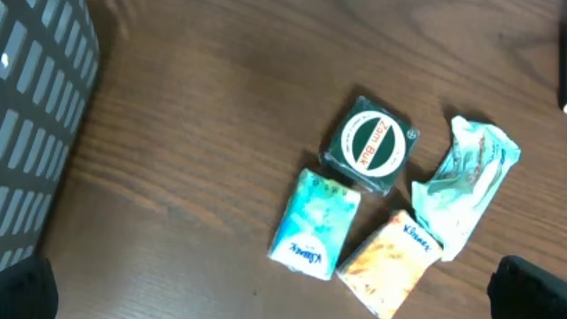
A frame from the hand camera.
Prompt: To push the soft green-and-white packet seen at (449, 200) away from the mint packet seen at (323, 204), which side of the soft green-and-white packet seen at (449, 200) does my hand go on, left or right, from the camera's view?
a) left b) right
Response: a) left

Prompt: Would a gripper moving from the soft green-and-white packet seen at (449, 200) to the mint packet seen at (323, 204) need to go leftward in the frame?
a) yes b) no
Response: a) yes

